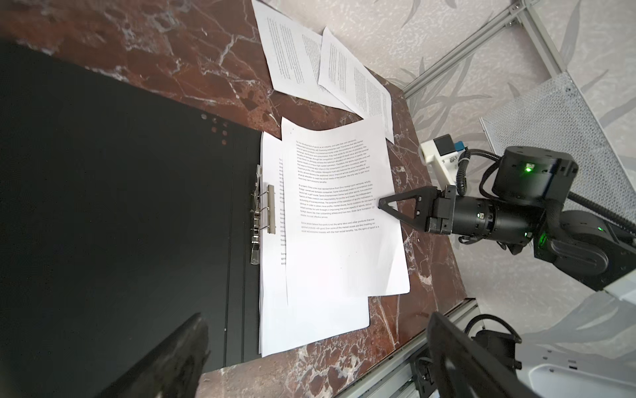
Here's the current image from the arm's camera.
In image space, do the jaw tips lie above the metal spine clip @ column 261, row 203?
No.
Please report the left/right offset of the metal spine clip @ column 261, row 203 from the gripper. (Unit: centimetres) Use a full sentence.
To line the gripper up with the metal spine clip @ column 261, row 203, it needs to move 8 cm to the left.
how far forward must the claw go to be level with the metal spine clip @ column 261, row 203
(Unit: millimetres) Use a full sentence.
Along where the gripper points, the separation between its tips and the metal spine clip @ column 261, row 203 is 229 mm.
